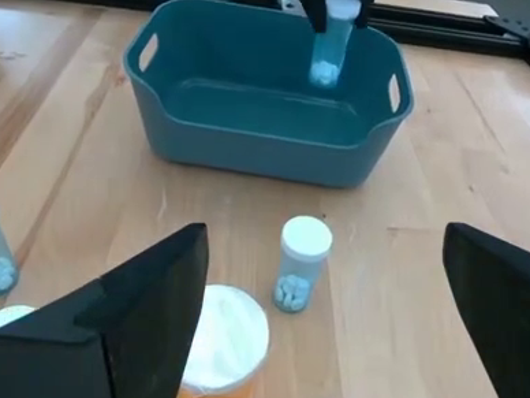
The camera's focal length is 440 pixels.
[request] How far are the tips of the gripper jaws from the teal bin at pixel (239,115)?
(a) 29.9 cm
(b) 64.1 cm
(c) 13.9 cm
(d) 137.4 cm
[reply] a
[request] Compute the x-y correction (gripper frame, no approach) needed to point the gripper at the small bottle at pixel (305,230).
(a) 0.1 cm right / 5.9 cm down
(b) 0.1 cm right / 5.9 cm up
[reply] a
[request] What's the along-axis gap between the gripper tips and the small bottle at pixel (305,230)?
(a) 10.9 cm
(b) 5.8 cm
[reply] a
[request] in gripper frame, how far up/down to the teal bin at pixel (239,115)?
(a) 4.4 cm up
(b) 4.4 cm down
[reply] b
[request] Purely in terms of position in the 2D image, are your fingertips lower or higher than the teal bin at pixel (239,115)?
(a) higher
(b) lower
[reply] b
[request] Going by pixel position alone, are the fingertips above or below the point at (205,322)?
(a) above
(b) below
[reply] a
